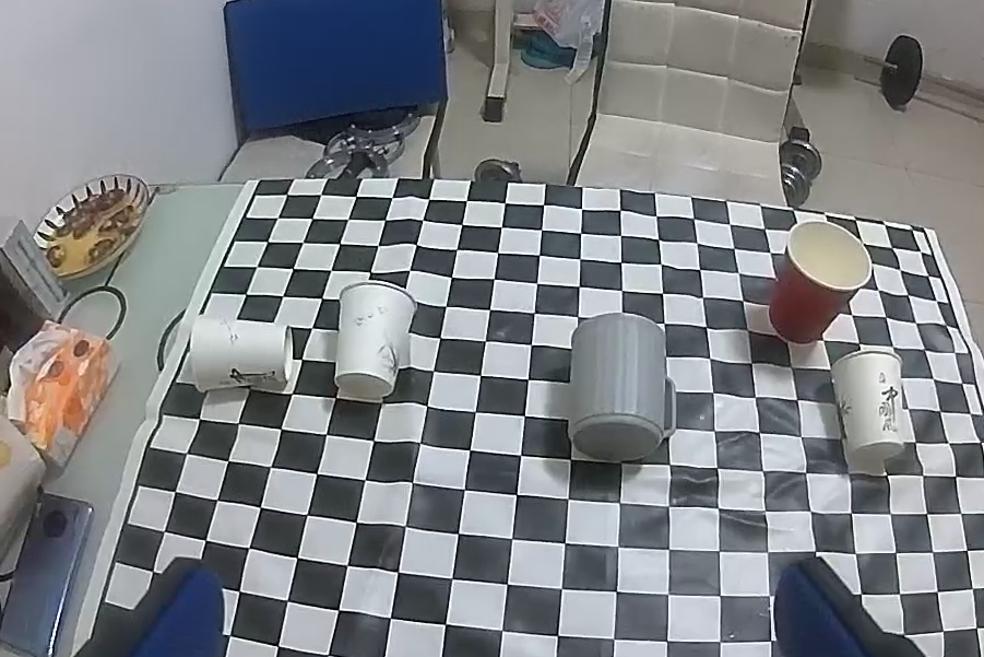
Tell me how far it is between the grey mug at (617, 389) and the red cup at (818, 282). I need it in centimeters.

about 23.5 centimeters

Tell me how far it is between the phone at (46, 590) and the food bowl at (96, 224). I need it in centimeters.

about 48.3 centimeters

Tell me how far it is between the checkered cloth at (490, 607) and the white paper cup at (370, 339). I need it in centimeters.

about 26.4 centimeters

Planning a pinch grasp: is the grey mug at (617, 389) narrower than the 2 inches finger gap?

nope

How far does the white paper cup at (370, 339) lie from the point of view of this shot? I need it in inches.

about 24.2 inches

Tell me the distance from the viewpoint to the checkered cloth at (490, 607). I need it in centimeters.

about 52.7 centimeters

